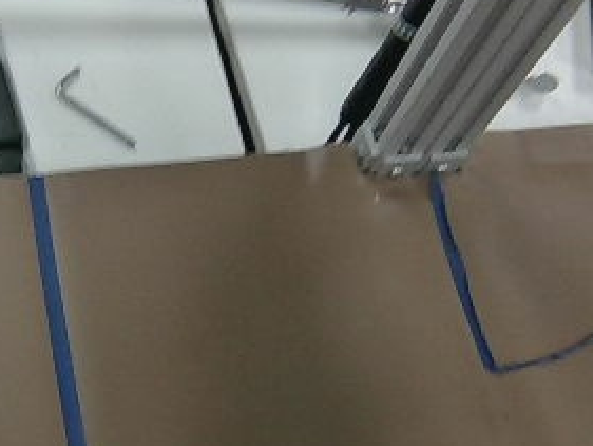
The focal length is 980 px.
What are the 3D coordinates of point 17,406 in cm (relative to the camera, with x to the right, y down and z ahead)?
(-14.8, 9.8, 50.6)

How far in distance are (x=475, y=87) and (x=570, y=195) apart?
0.147m

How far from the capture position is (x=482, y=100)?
575 mm

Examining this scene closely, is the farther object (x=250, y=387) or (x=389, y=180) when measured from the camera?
(x=389, y=180)

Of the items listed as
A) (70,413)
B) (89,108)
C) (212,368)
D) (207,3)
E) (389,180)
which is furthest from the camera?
(207,3)

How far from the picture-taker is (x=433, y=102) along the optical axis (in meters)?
0.569

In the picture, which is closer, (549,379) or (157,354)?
(157,354)

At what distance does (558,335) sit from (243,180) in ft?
0.691

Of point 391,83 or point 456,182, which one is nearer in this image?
point 391,83

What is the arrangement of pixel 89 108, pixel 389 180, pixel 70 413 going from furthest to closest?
pixel 89 108 > pixel 389 180 > pixel 70 413

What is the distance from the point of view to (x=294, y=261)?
0.590m

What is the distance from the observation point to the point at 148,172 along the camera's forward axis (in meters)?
0.590

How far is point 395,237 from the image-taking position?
2.020 ft

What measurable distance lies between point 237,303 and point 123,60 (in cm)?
24.3

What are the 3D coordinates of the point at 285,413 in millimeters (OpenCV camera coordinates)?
(-6, 105, 545)

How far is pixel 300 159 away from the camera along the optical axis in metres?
0.622

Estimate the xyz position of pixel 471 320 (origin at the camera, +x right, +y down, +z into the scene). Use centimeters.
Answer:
(10.3, 5.8, 60.4)

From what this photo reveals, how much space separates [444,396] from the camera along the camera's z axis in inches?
22.69

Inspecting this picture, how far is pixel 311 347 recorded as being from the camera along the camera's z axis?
0.568 meters

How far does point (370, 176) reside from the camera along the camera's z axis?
2.061 feet

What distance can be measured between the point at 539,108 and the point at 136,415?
43.4 centimetres

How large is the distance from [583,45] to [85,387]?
1.739 ft

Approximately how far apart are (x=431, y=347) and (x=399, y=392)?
36 mm
